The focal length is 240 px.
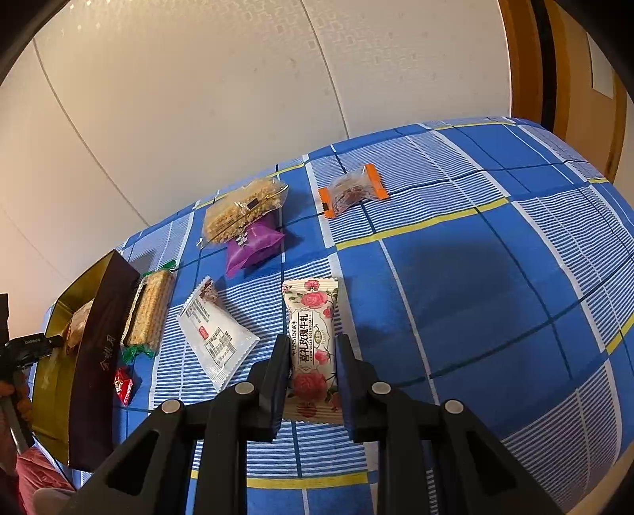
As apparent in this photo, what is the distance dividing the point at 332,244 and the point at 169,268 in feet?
0.586

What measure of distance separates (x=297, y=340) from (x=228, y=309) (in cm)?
9.4

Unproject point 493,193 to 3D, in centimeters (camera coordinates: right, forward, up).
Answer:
(16.5, 16.7, 7.5)

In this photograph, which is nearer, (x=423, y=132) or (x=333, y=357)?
(x=333, y=357)

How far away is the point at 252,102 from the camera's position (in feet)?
0.873

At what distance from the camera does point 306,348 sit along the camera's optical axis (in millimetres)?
111

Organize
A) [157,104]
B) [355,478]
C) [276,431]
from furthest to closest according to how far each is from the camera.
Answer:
[157,104], [355,478], [276,431]

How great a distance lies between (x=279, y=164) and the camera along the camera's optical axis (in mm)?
305

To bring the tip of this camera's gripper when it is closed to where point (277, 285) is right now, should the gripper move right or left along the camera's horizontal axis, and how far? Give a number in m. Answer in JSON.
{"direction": "left", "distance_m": 0.026}

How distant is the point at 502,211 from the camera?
0.154m

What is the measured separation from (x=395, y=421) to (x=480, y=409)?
76 mm

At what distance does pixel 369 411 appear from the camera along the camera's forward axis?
6.9 cm

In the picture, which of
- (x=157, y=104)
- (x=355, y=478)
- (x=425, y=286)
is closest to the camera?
(x=355, y=478)

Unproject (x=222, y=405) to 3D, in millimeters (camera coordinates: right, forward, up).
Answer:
(-28, 66, -41)

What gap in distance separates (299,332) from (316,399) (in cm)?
3.4

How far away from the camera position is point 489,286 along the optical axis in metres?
0.127

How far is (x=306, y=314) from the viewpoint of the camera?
12.4cm

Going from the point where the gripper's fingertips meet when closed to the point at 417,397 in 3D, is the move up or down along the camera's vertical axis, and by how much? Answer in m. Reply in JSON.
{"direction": "down", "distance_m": 0.028}

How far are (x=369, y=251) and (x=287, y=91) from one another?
0.261 metres

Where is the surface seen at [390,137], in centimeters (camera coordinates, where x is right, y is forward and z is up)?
(10.3, 26.7, 18.0)

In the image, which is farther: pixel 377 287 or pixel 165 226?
pixel 165 226

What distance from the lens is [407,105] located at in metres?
0.288

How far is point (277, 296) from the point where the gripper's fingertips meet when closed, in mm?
59

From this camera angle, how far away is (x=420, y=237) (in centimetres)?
16.7

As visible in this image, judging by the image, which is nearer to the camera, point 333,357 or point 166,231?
point 333,357

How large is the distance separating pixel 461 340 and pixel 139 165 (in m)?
0.460

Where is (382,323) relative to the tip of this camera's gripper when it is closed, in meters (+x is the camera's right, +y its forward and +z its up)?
(0.042, 0.011, 0.008)
